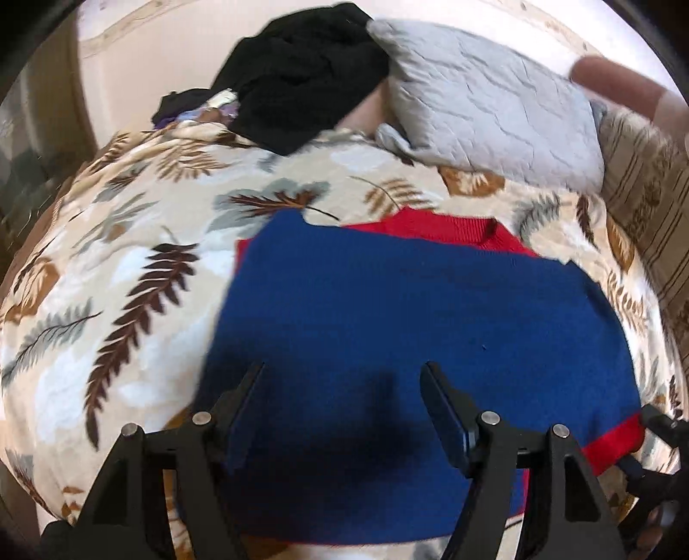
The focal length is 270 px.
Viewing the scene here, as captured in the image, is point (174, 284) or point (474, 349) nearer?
point (474, 349)

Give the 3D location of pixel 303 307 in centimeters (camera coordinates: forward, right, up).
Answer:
(17.5, -2.7, -0.7)

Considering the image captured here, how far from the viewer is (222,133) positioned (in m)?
0.38

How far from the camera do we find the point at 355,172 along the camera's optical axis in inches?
13.93

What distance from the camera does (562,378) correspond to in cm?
14.9

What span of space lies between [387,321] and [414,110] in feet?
1.21

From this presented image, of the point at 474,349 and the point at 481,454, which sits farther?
the point at 474,349

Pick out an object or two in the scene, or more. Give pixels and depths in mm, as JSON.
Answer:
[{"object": "blue-and-red sweater", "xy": [414, 327], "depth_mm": 173}]

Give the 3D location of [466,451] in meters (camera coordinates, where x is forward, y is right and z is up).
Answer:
(0.064, 0.037, -0.047)

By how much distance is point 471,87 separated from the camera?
31.5 centimetres

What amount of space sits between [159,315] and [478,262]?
293 millimetres

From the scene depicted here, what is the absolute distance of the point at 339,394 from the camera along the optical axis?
0.14 m

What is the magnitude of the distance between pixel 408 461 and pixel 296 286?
0.444 ft

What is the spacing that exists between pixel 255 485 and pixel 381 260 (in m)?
0.18

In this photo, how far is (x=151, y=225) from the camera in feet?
0.81

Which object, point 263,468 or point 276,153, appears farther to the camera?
point 276,153

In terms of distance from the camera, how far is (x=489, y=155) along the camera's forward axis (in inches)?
13.57

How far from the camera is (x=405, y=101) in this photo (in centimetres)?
34.7
